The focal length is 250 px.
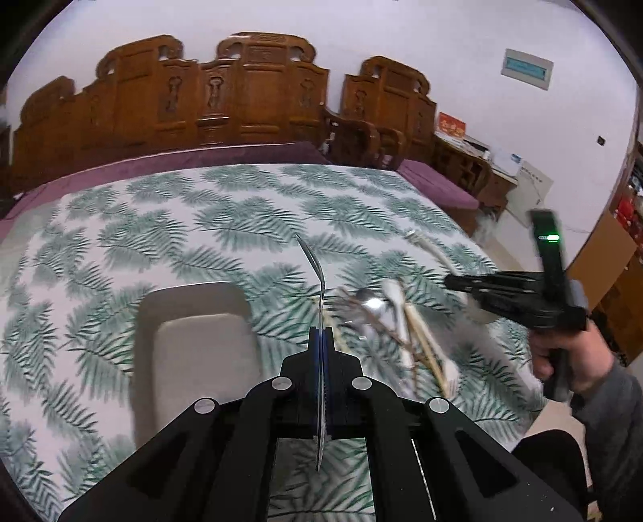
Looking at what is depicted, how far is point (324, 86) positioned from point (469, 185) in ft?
3.303

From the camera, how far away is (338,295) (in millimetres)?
338

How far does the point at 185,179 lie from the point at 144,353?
0.479 metres

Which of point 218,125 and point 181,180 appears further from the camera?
point 218,125

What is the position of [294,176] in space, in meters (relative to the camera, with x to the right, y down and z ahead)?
(-0.069, -0.249, 0.604)

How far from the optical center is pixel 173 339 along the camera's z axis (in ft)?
0.776

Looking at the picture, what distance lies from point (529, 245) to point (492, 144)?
852 mm

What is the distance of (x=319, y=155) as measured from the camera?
110.0 cm

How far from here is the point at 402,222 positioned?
1.745 feet

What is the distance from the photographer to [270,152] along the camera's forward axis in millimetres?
1046

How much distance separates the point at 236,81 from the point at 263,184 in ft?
2.920

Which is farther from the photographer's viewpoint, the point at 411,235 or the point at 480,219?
the point at 480,219

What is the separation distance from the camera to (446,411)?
0.204ft

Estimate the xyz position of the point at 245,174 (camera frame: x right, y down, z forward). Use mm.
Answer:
(-192, -252, 573)

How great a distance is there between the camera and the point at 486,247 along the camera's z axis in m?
1.614

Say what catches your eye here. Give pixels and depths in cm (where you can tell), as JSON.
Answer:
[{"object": "grey tray", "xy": [193, 304], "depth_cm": 25.1}, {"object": "metal utensil", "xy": [321, 278]}]

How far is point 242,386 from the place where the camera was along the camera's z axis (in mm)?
221

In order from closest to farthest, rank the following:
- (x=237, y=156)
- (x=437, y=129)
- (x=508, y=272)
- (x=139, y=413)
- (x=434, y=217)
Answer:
(x=139, y=413)
(x=508, y=272)
(x=434, y=217)
(x=237, y=156)
(x=437, y=129)
